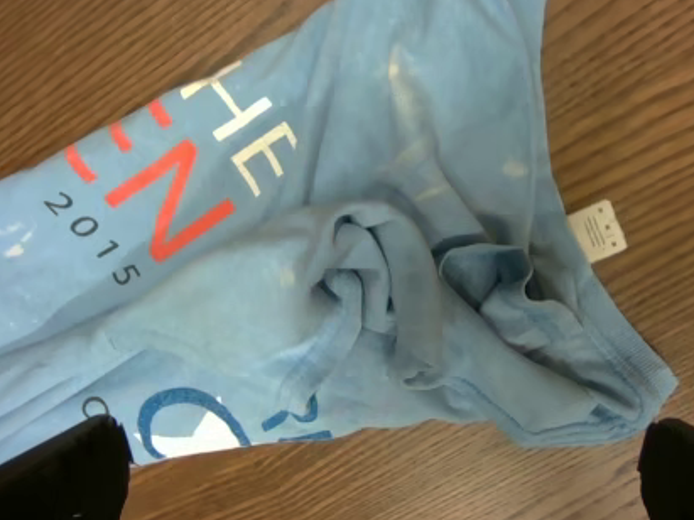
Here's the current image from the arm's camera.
<question>Of point (x=559, y=272) and point (x=70, y=277), which lies nearer to the camera? Answer in a sentence.</question>
<answer>That's point (x=559, y=272).</answer>
<question>Point (x=672, y=517) is how far from the camera? Answer in a sentence.</question>
<answer>It's about 8.3 cm away.</answer>
<question>What's the distance from my viewpoint to point (x=113, y=434)? Answer in a sentence.</question>
<answer>I'd estimate 9.5 cm.</answer>
<question>Could you estimate how far point (x=441, y=509) is from the camera? Tell me briefly.</question>
<answer>29.6 cm or so.</answer>
<question>So how far is point (x=70, y=277) from point (x=215, y=478)? Tell me briefly.</question>
<answer>Roughly 13.6 cm.</answer>
<question>Need depth of point (x=215, y=478) from the camera. Answer in a sentence.</question>
<answer>I'd estimate 31.6 cm.</answer>
<question>Find the depth of point (x=12, y=245). Answer in a sentence.</question>
<answer>The camera is 29.1 cm from point (x=12, y=245).</answer>
